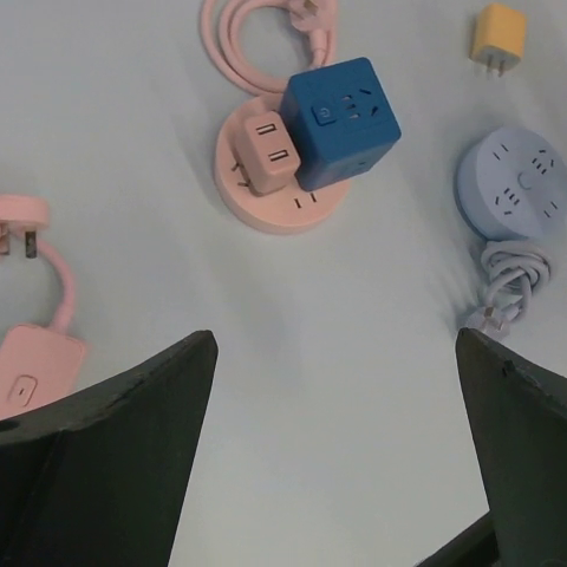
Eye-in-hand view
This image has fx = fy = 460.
From the lens, the small pink adapter at pixel (37, 363) is about 11 in away.
Measured from the camera, the farther of the plug at pixel (502, 24) and the blue cube socket is the plug.
